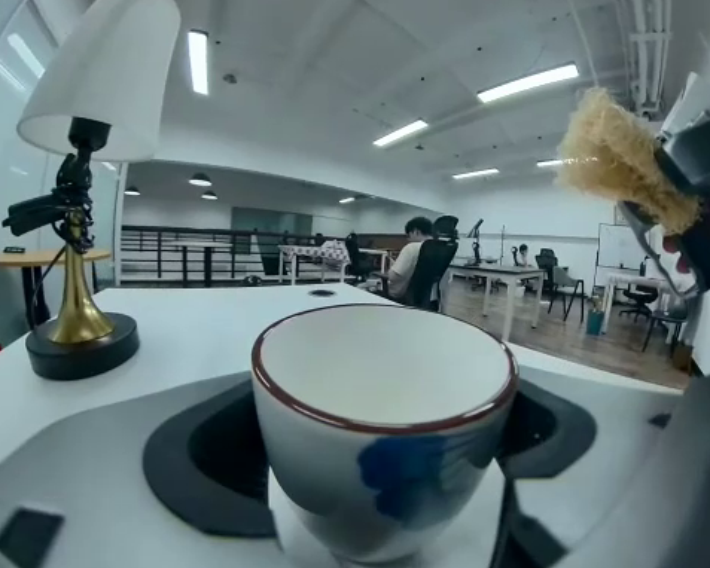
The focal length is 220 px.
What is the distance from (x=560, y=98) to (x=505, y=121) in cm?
116.8

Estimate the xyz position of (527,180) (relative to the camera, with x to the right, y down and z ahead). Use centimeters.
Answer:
(450.7, -265.2, 450.9)

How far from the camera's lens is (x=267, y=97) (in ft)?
11.32

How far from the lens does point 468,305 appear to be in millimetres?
3514

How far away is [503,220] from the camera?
17.079 ft

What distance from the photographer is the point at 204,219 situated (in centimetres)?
512.7

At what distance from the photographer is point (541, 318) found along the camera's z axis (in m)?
2.77

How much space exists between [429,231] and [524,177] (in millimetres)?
5247

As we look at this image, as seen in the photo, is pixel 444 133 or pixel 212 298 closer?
pixel 212 298

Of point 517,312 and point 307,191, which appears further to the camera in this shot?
point 307,191

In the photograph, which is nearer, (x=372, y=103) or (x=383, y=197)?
(x=372, y=103)

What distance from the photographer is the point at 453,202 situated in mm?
6183

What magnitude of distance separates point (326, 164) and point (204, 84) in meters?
2.94

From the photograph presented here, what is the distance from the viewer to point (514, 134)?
11.054 ft

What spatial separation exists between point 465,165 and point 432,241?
512.2 centimetres

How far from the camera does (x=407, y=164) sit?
549.2 centimetres

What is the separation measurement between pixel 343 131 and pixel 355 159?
0.73 meters

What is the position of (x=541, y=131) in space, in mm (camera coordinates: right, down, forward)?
(3651, -2974, 2954)

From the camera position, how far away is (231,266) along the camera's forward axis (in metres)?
4.08

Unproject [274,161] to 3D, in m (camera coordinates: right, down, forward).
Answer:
(-1.677, -2.432, 4.071)

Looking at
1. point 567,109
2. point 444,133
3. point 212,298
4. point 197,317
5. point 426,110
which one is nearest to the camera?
point 197,317

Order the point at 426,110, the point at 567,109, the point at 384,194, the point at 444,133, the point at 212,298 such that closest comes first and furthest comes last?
the point at 212,298
the point at 567,109
the point at 426,110
the point at 444,133
the point at 384,194

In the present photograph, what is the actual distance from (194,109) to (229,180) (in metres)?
2.20
